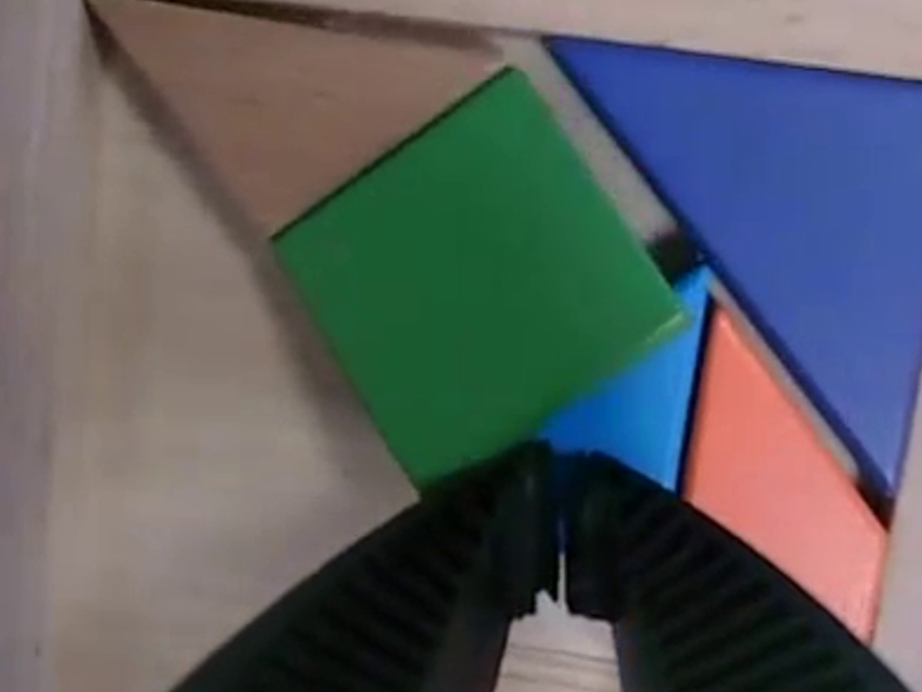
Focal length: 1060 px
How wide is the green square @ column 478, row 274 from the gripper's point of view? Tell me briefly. Around 3.5 cm across.
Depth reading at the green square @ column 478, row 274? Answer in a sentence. It's about 11.7 cm away.
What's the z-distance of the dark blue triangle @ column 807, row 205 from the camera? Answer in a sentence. The camera is 11.7 cm from the dark blue triangle @ column 807, row 205.
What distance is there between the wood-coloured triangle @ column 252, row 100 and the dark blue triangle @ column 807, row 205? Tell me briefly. Estimated: 6.2 cm.
